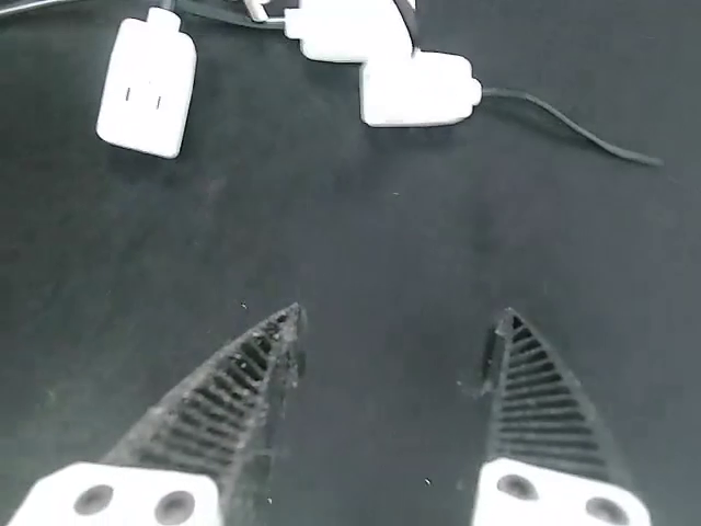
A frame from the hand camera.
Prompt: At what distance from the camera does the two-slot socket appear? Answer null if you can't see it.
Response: 20.4 centimetres.

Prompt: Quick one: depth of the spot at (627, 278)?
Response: 27.8 centimetres.

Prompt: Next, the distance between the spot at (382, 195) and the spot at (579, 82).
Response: 12.1 centimetres.

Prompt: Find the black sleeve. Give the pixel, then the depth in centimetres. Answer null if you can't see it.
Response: null

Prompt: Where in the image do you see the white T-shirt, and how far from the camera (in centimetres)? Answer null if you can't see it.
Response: null

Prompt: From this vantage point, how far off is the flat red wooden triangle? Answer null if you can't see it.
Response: null

